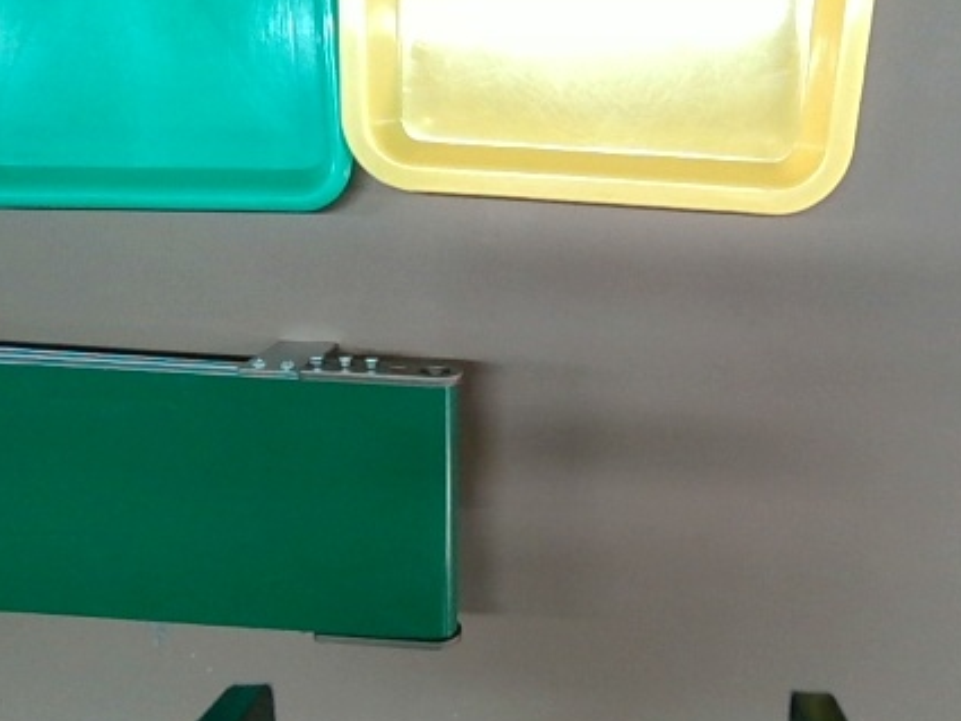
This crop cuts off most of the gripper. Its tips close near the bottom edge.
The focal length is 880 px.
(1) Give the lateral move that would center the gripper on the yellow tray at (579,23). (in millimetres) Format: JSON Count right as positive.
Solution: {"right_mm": 4}
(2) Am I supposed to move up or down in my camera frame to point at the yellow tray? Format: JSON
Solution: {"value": "up"}
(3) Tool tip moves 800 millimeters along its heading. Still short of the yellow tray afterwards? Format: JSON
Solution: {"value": false}
